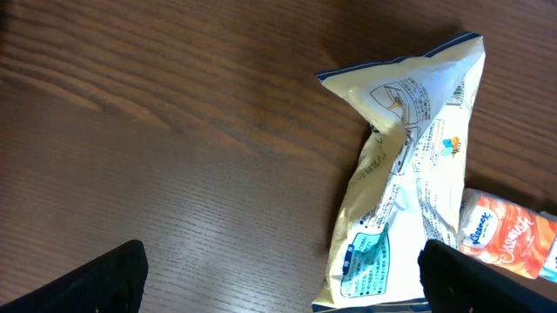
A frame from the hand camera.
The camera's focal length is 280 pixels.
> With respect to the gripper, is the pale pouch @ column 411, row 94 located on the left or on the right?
right
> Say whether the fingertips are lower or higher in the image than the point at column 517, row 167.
lower
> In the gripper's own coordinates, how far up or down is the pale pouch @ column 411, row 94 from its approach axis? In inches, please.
up by 1.3
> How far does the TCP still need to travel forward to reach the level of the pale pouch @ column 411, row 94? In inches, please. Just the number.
3.8
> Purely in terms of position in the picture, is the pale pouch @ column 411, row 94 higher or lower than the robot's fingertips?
higher
